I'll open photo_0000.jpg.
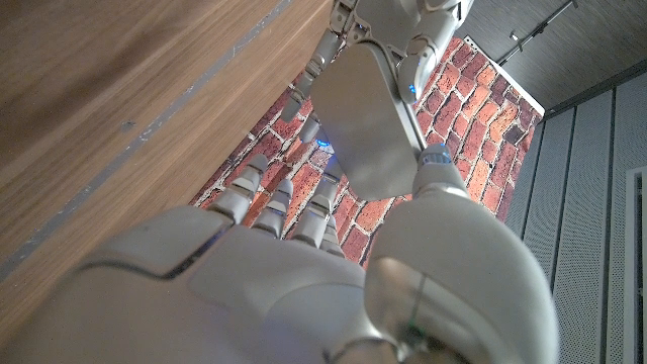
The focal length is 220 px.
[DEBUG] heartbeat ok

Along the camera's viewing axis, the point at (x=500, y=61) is 1.55m out.
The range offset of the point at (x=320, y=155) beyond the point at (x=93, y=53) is 0.43m.
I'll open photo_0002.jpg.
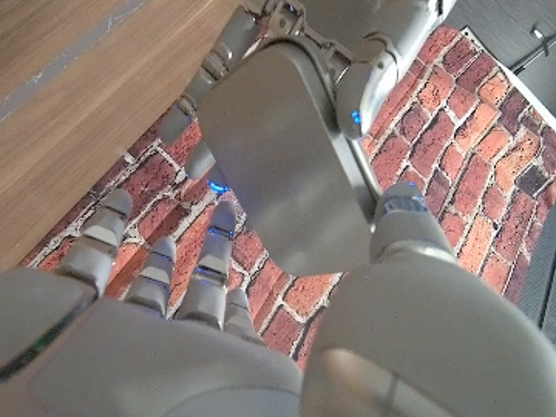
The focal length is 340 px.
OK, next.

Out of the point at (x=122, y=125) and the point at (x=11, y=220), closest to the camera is the point at (x=11, y=220).
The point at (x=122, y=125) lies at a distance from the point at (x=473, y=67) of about 0.91m.
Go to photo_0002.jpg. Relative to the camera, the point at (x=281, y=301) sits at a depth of 0.60m.
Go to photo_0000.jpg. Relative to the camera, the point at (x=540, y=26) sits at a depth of 1.33m.
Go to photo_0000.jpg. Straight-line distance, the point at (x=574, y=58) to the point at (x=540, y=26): 0.32m.
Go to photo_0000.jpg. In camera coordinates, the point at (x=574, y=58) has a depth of 1.41m.
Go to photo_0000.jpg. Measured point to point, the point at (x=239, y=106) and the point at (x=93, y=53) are 0.28m apart.
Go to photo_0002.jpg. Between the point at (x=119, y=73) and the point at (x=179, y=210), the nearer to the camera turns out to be the point at (x=119, y=73).
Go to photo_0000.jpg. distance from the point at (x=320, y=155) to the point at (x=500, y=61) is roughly 1.69m
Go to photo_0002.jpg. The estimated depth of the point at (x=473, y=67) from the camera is 0.99m.
